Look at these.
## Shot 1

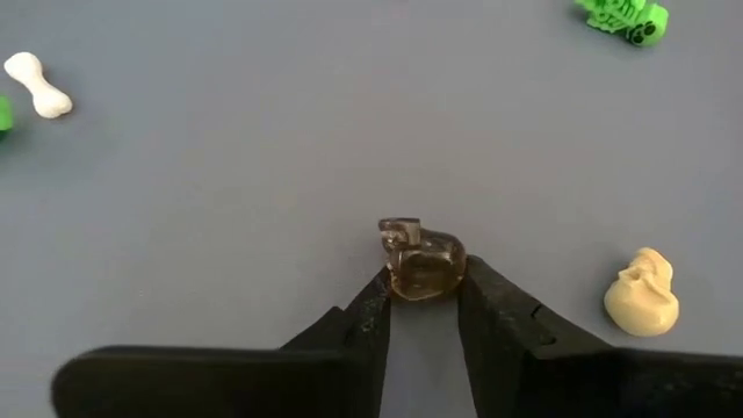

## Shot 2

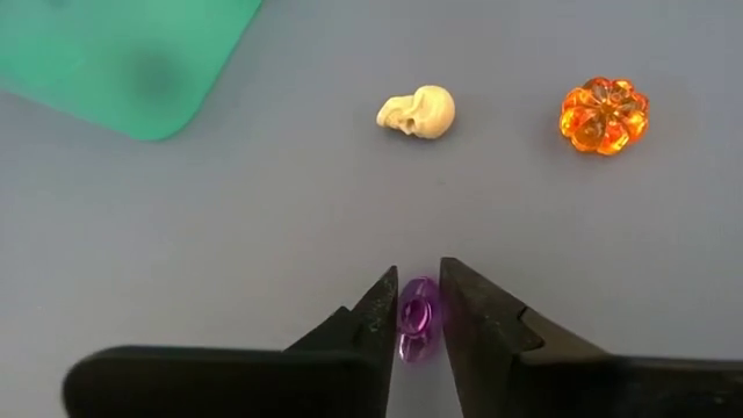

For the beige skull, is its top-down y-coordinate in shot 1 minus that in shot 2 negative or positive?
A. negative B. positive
B.
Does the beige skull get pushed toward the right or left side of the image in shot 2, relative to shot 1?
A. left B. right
A.
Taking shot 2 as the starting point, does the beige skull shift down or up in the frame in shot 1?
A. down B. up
A.
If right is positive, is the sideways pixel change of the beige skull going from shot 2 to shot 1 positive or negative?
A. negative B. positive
B.
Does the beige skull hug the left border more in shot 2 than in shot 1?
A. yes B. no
A.
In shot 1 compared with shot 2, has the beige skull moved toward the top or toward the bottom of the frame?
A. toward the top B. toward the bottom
B.
